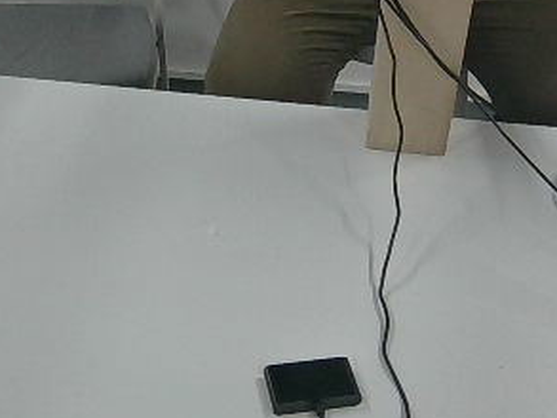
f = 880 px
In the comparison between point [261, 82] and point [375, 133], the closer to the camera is point [375, 133].
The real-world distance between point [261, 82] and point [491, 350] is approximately 548 mm.
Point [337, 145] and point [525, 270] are 277 mm apart.
